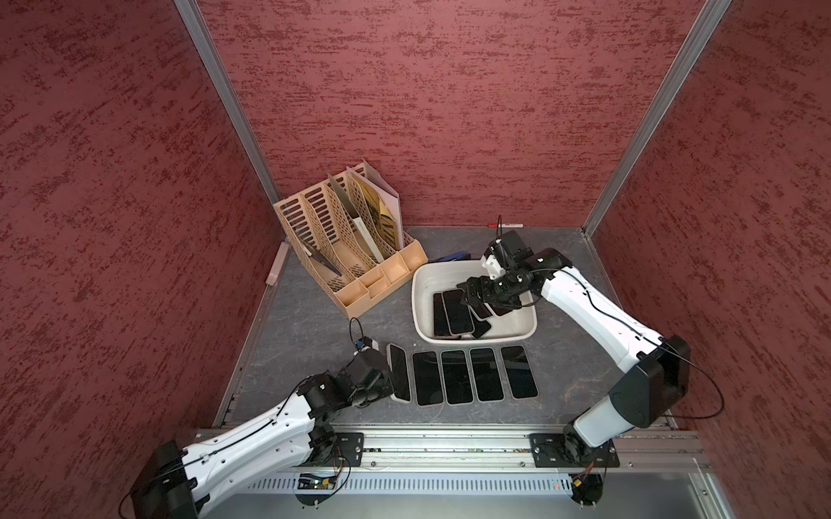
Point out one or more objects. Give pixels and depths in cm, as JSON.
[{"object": "black notebook in organizer", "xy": [317, 254], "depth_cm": 112.5}, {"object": "blue pen", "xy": [462, 254], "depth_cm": 112.4}, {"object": "aluminium base rail", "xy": [390, 462], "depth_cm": 74.8}, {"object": "gold patterned folder", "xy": [386, 213], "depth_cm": 92.7}, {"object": "beige desk file organizer", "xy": [340, 224], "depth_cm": 107.4}]
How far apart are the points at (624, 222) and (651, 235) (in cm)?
13.5
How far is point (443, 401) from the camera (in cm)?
81.8
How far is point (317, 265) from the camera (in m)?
0.973
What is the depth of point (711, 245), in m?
0.740
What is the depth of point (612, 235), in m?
1.131
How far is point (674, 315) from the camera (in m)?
0.846
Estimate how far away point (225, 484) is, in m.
0.501
